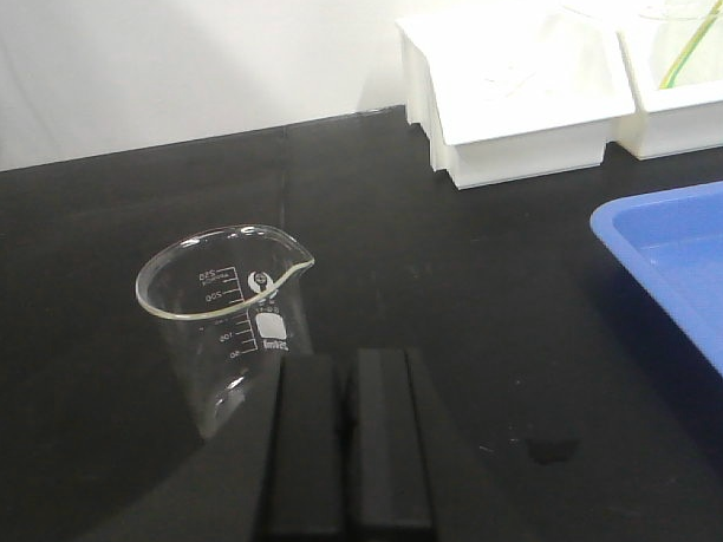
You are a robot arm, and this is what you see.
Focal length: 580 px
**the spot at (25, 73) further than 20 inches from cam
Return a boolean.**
true

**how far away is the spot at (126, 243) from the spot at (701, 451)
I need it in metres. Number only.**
0.44

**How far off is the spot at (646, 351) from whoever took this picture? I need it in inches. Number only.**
13

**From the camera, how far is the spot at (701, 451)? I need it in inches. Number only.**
11

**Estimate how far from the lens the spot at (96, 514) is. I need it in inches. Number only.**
11

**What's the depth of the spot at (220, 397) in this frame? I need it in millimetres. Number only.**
272

